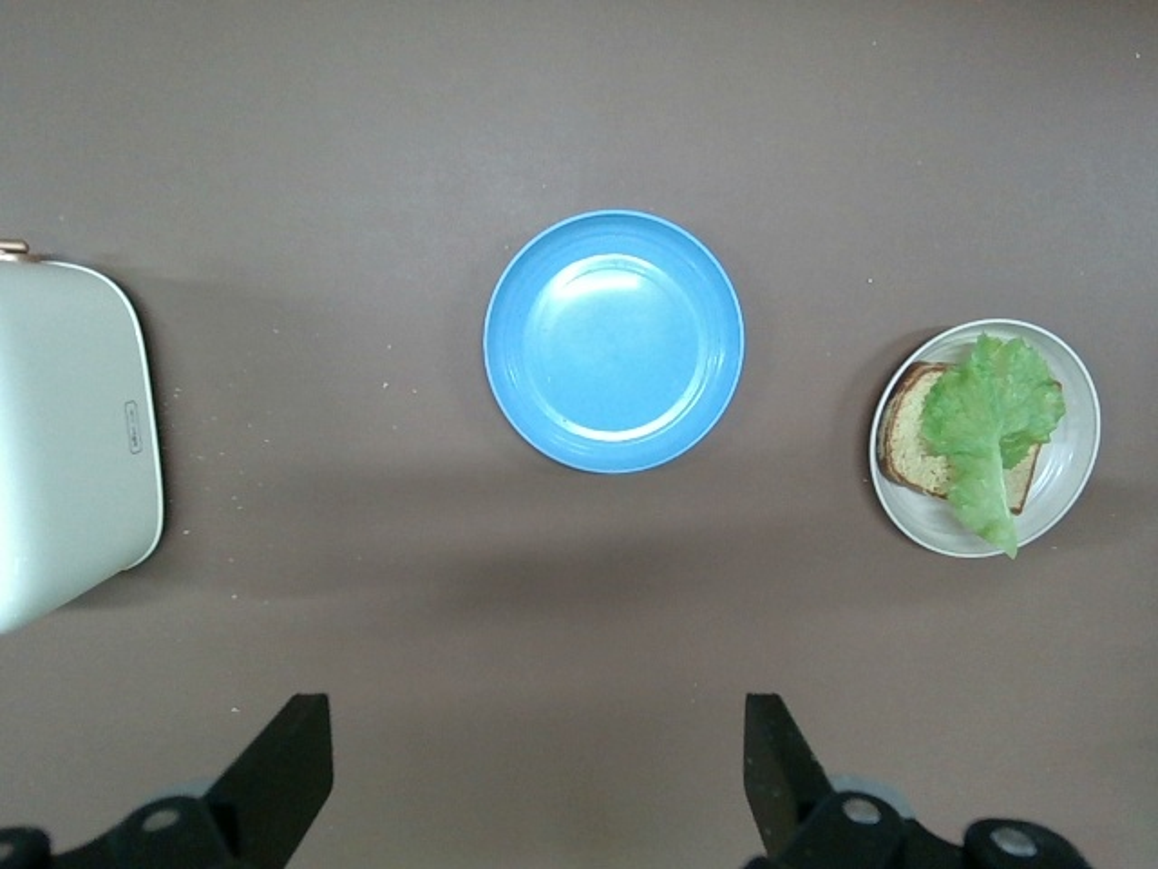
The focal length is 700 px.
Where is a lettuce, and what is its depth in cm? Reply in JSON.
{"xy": [996, 406], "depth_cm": 54.5}
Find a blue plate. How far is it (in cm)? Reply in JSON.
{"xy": [612, 335], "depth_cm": 55.0}
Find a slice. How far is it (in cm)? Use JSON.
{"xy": [911, 466], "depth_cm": 57.1}
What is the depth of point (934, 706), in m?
0.638
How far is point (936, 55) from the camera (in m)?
0.542
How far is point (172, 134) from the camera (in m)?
0.507
